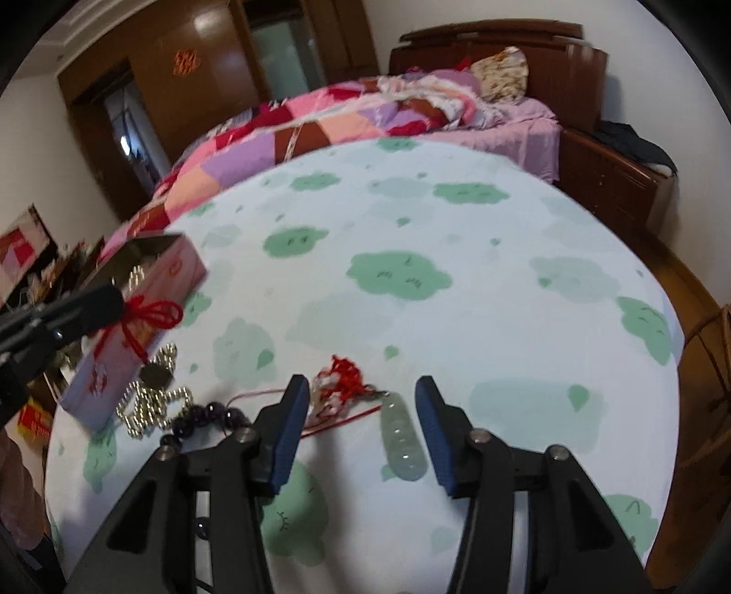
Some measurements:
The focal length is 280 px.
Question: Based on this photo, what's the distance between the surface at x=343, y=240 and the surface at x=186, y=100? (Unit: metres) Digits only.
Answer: 3.294

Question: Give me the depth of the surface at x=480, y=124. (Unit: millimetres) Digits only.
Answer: 809

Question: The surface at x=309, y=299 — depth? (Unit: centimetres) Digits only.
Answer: 18.6

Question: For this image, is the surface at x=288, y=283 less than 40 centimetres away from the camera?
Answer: yes

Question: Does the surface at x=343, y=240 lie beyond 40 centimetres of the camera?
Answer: no

